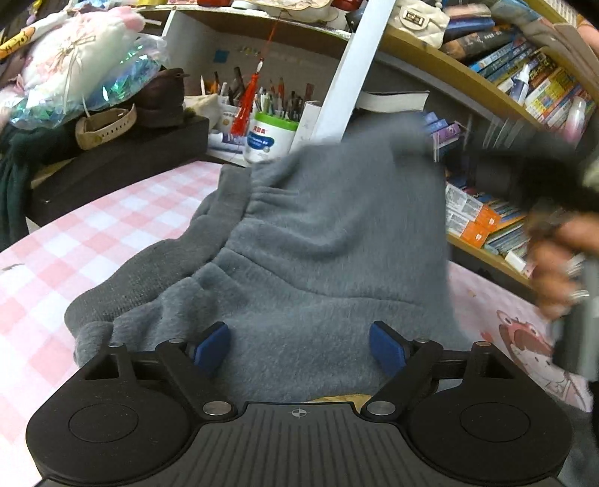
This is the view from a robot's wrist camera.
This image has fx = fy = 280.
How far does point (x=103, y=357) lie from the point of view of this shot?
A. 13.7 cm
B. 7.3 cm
B
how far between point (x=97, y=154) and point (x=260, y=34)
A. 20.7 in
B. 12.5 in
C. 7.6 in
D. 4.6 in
A
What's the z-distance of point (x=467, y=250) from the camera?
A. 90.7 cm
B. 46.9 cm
B
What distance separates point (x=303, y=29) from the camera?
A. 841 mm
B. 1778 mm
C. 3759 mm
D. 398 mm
D
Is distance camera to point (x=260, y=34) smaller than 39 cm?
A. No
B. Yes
A
